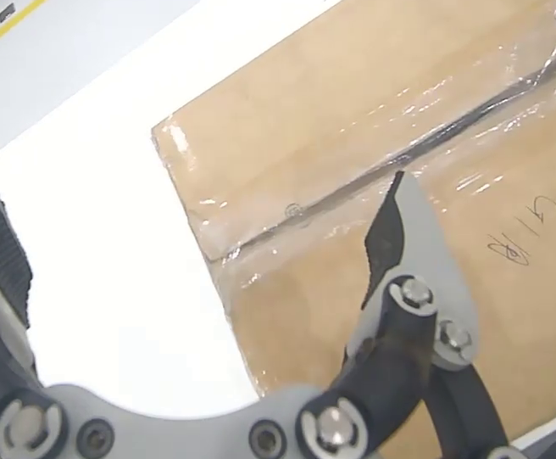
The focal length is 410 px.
quick check: the surface at (358,122) or the surface at (85,138) closer to cam?
=> the surface at (358,122)
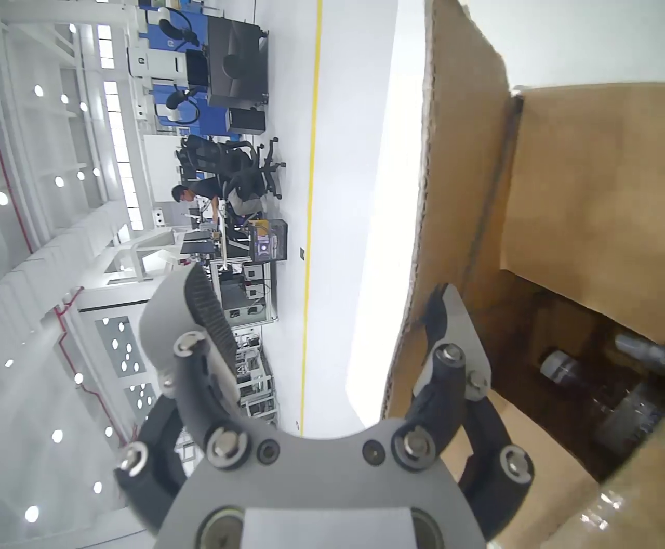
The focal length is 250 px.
quick check: the surface at (90,385) or the surface at (273,256) closer to cam?
=> the surface at (273,256)
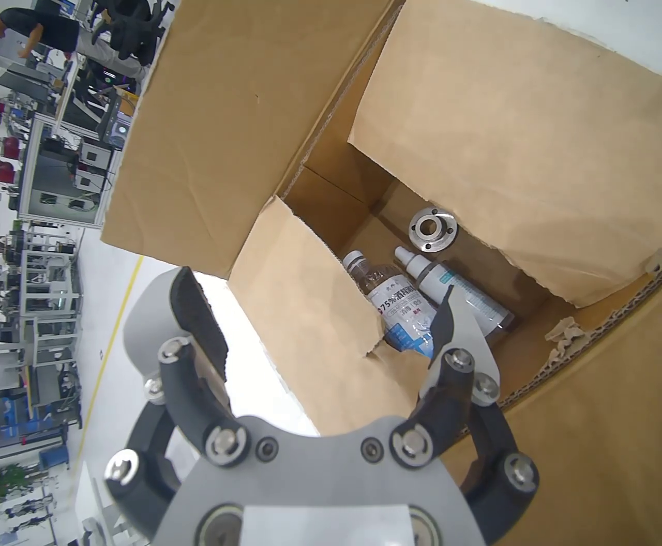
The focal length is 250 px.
quick check: the surface at (189,376) or the surface at (88,64) closer to cam?
=> the surface at (189,376)
